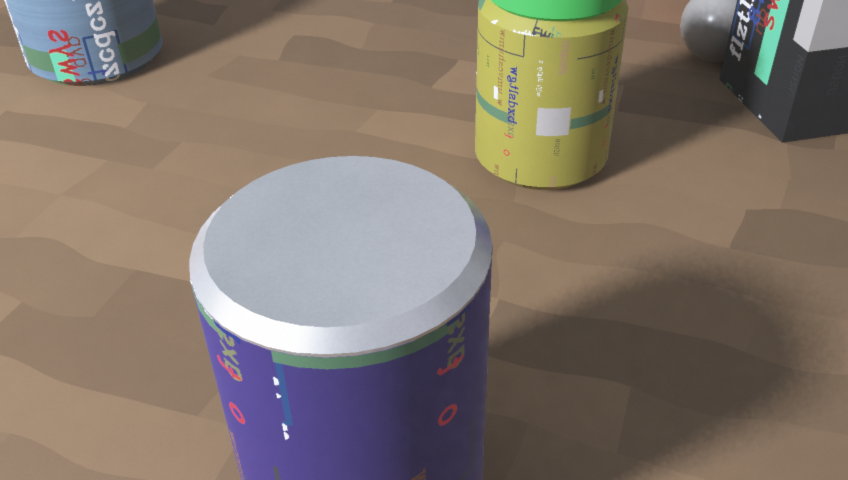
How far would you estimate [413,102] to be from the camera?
18.62 inches

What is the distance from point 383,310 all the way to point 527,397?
0.137 metres

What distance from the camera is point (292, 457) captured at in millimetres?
208

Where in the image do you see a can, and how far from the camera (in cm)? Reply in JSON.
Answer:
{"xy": [348, 322], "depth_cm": 18.4}

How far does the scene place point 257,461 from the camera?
0.219 metres

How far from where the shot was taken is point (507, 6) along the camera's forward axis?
35.5 cm

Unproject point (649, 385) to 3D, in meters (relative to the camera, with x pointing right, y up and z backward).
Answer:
(0.082, -0.053, -0.312)

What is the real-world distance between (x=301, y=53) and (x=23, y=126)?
0.162m

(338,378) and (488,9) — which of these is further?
(488,9)

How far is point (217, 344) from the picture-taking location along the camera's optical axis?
0.198 metres

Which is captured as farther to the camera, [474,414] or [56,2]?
[56,2]

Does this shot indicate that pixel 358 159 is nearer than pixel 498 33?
Yes

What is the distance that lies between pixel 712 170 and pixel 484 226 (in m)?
0.241

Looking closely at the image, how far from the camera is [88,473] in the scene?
0.287 m

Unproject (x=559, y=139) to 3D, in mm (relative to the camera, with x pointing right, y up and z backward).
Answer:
(61, 45, -382)

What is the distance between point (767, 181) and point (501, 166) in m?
0.128

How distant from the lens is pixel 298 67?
507 mm

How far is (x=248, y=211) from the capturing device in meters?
0.215
